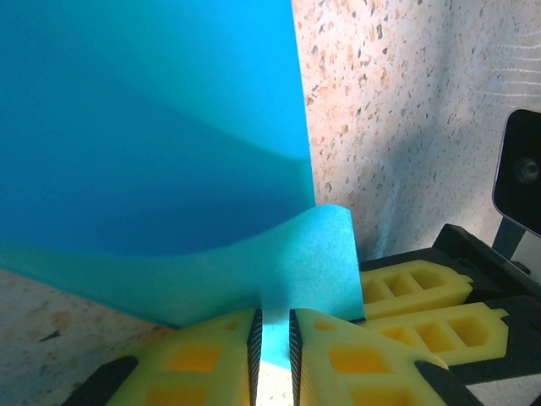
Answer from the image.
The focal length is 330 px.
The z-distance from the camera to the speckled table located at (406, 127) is 0.141 m.
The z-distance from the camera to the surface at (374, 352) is 0.068 m.
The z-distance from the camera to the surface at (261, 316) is 0.086 m.
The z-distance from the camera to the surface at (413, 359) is 0.063 m.
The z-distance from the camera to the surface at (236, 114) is 0.070 m.
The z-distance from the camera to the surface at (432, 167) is 0.182 m.
